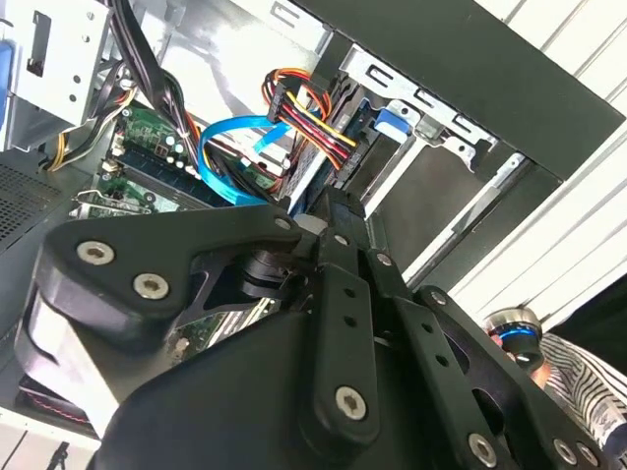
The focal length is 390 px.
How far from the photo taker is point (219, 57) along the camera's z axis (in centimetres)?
32.6

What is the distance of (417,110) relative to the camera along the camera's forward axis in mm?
188

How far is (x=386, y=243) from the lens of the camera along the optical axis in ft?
1.08

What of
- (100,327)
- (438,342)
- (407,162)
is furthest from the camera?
(407,162)

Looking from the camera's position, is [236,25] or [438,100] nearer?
[438,100]

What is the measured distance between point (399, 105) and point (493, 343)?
0.12m

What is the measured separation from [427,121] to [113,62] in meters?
0.21

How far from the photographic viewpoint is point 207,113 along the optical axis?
0.35 meters

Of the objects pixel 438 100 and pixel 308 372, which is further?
pixel 438 100

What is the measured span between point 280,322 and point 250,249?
0.084ft

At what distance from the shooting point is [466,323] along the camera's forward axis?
11.1cm

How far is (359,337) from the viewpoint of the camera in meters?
0.08

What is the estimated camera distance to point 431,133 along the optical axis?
0.20 m

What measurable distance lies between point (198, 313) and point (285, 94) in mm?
132

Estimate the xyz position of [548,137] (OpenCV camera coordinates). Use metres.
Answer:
(0.106, -0.044, 0.175)

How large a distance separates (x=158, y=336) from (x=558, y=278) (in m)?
0.48

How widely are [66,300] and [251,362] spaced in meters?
0.03

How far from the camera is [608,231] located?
0.40m

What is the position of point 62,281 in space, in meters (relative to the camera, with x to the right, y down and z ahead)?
(-0.042, 0.008, 0.065)

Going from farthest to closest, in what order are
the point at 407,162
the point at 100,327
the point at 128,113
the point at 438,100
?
the point at 128,113, the point at 407,162, the point at 438,100, the point at 100,327

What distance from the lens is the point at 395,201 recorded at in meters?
0.35

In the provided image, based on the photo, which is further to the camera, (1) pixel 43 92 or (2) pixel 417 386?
(1) pixel 43 92

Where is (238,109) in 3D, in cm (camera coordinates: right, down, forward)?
(-6.7, -11.3, 34.9)
